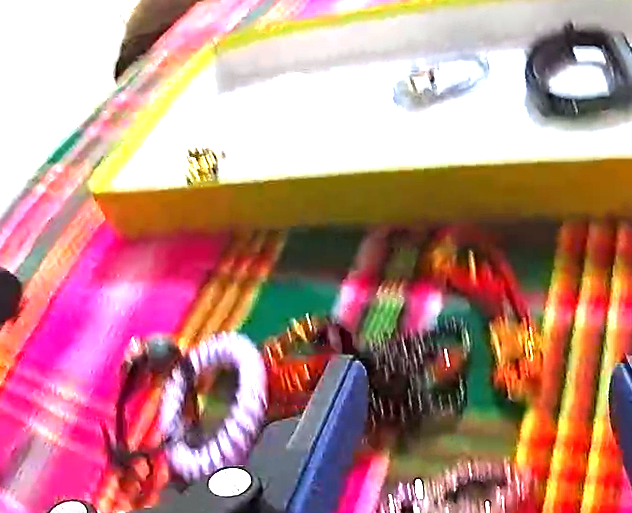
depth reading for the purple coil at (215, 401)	204mm
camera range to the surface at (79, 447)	215mm
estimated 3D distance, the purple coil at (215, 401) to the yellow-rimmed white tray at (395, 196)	101mm
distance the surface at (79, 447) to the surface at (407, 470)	138mm
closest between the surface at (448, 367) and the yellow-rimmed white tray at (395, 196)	the surface at (448, 367)
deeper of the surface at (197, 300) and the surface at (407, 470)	the surface at (197, 300)
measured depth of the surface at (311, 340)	190mm
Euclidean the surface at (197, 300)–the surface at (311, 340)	74mm
